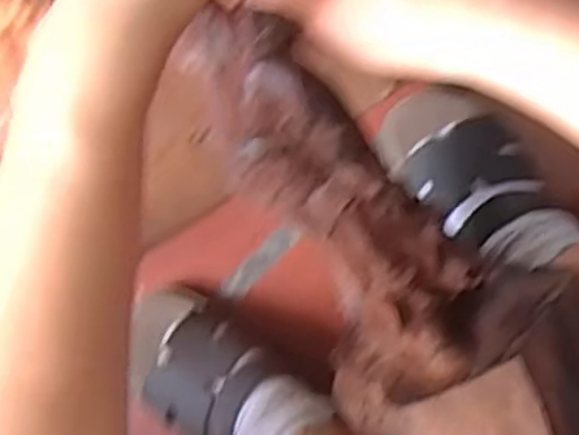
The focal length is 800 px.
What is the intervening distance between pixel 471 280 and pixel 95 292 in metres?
0.24

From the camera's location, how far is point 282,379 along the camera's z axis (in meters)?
0.56

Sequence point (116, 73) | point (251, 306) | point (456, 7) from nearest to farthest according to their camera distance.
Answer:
point (116, 73), point (456, 7), point (251, 306)

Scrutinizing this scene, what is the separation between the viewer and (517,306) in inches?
17.63

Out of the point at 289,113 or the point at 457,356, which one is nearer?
the point at 289,113

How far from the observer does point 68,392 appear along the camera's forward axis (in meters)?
0.25

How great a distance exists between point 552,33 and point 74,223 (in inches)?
6.97

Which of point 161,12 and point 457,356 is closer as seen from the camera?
point 161,12

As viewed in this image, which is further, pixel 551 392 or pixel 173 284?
pixel 173 284

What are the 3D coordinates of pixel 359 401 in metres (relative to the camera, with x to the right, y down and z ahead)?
(0.043, 0.113, 0.487)

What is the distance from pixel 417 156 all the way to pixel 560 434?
23.2 cm

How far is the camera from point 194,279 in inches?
25.60

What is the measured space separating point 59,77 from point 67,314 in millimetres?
80

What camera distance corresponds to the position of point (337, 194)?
1.371ft

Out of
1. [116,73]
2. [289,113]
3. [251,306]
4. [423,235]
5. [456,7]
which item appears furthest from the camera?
[251,306]

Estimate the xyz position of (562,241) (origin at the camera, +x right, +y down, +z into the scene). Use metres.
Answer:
(0.177, 0.016, 0.512)

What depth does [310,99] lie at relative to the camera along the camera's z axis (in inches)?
15.21

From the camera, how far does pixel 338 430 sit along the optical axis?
524 millimetres

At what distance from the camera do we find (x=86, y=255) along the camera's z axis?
0.26 m

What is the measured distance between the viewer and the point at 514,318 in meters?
0.44

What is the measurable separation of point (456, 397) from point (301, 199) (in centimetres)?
13.8

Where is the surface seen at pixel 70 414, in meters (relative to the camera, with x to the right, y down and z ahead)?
(-0.068, 0.062, 0.254)

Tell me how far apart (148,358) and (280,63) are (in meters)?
0.32
